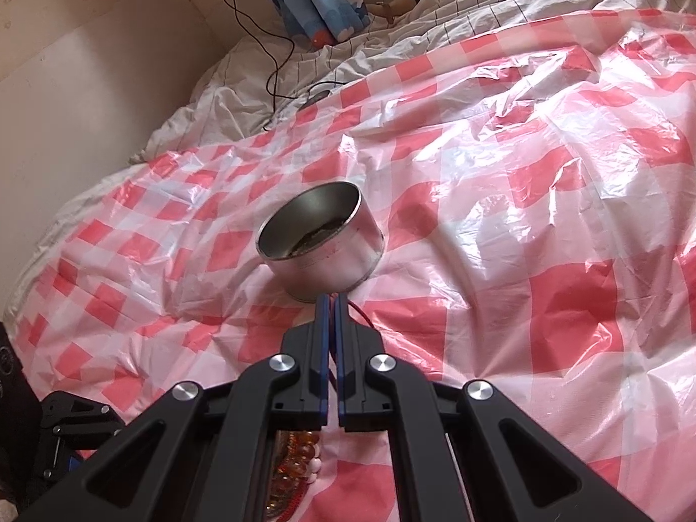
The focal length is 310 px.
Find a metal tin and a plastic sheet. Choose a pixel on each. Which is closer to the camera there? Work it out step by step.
Metal tin: at (325, 247), depth ~ 21.2 cm
Plastic sheet: at (540, 172), depth ~ 18.4 cm
Depths: 18.4 < 21.2
Closer to the camera: plastic sheet
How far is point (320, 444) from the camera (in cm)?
15.3
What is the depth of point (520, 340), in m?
0.128
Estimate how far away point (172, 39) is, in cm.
86.6
